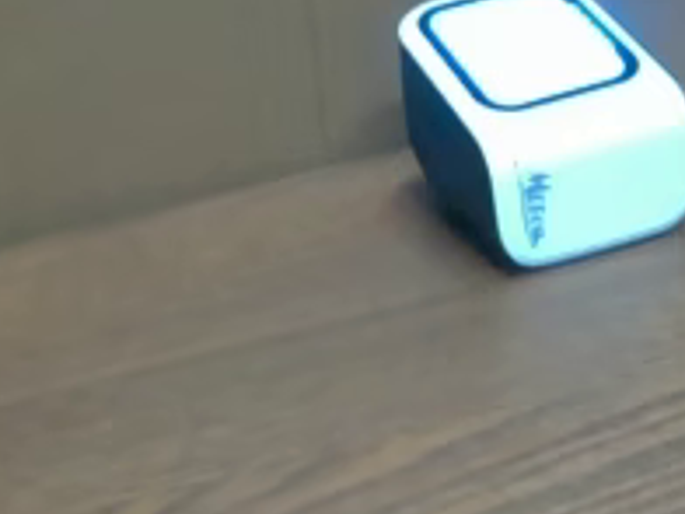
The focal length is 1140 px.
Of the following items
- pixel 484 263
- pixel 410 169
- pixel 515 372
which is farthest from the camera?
pixel 410 169

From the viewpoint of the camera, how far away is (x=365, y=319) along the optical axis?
0.485m

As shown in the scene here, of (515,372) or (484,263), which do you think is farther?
(484,263)

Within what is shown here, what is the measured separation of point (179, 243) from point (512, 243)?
6.72 inches

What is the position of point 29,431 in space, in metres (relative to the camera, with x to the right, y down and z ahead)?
(-0.125, 0.069, 0.437)

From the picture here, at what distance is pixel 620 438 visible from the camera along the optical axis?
15.60 inches

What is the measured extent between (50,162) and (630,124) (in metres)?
0.293

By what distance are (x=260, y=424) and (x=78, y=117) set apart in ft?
0.823

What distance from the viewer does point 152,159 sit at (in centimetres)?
62.2

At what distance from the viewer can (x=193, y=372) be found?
463mm

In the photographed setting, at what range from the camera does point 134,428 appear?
43.2 cm

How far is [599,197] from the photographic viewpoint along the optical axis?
500 mm

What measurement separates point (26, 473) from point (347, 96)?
30.6 cm

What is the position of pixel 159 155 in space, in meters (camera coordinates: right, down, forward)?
(-0.102, -0.055, 0.622)

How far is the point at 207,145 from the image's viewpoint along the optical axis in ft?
2.059

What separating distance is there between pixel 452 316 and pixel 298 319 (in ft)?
0.209

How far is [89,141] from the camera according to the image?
23.95 inches

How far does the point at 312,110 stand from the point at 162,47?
9.0 centimetres

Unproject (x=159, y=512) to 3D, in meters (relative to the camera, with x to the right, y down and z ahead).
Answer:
(-0.063, 0.088, 0.383)

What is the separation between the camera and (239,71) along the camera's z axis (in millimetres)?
616

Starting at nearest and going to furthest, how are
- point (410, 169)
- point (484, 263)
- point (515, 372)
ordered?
point (515, 372) → point (484, 263) → point (410, 169)

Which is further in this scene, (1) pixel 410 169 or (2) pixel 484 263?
(1) pixel 410 169
